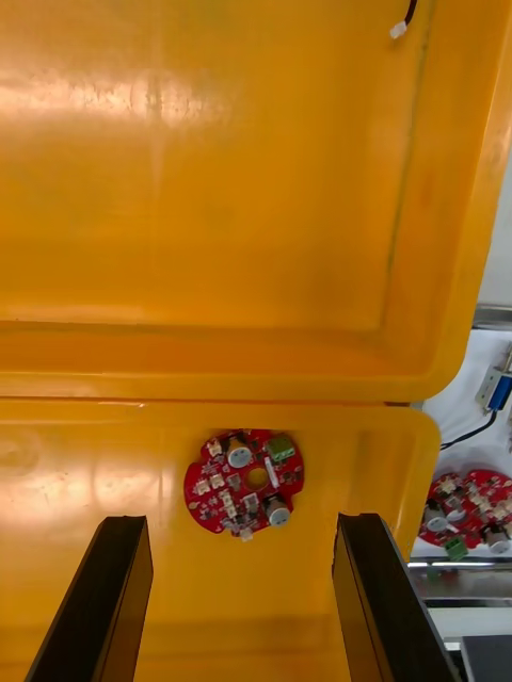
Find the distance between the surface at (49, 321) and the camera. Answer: Approx. 266 millimetres.
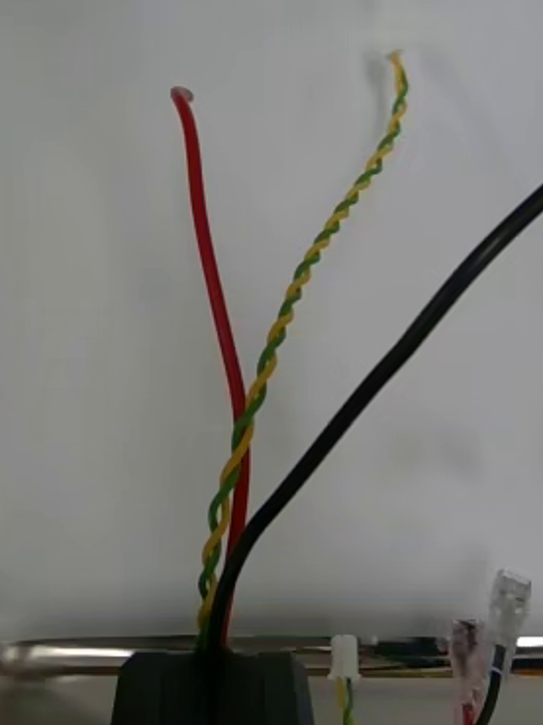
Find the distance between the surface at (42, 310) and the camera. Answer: Approx. 187 millimetres.
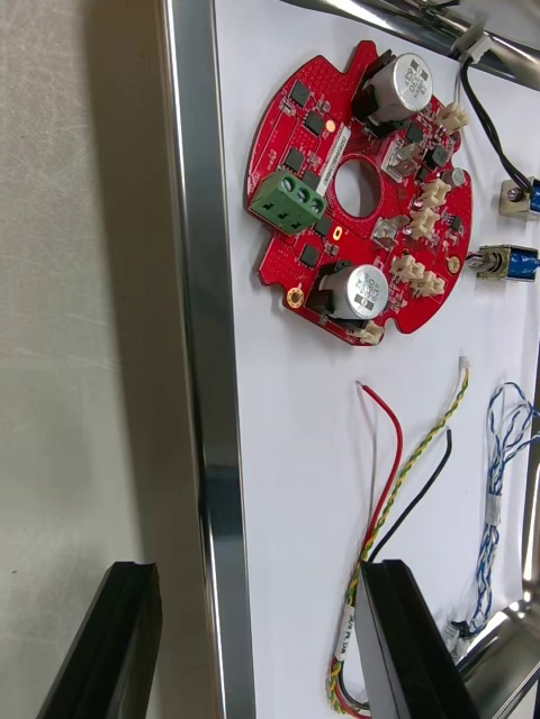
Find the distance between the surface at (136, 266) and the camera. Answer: Approx. 114 millimetres.
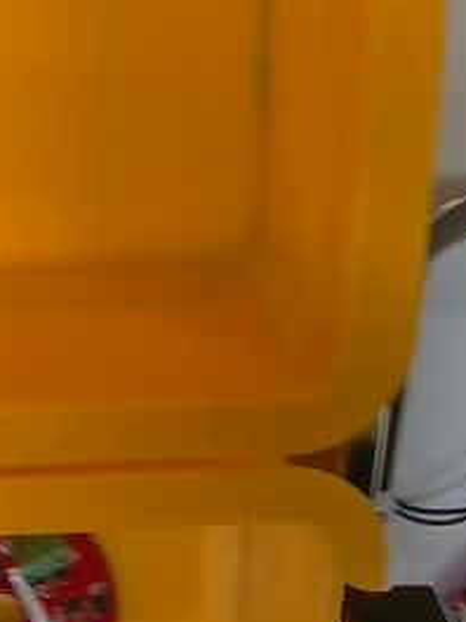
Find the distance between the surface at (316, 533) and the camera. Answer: Approx. 229 millimetres.
